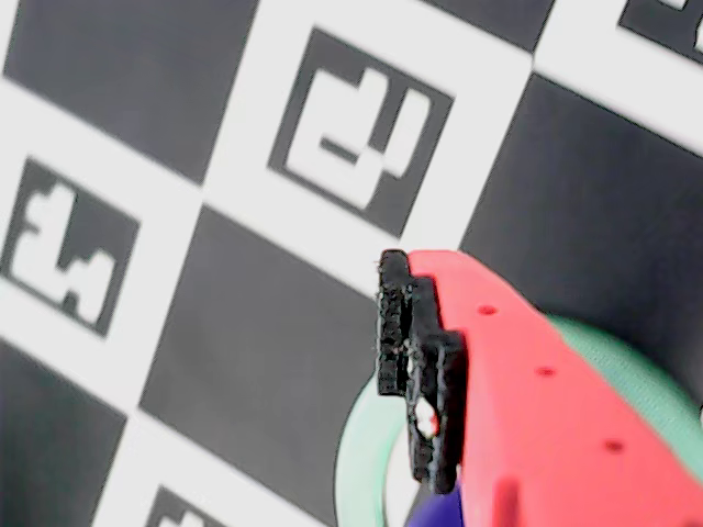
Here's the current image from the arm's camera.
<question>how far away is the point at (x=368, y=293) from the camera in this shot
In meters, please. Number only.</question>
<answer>0.075</answer>
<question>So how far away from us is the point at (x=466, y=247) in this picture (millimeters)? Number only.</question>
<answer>76</answer>
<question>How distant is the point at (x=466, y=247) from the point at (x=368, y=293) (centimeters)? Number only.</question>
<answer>1.1</answer>
